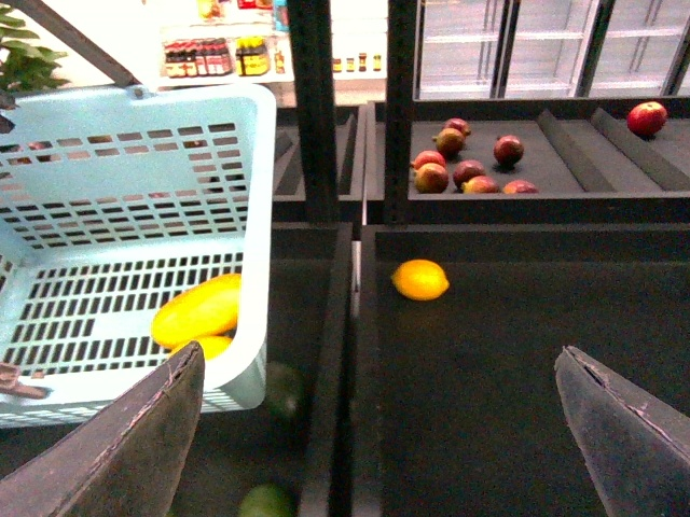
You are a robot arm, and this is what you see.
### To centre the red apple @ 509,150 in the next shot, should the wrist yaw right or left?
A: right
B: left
A

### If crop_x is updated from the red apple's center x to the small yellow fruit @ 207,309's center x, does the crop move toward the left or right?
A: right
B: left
B

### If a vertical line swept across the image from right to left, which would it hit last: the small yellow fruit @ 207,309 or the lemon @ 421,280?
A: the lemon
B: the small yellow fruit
B

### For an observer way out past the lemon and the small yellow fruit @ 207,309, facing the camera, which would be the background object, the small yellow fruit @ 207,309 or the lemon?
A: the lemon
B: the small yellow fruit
B

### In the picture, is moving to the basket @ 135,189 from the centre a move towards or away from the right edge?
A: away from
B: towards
A

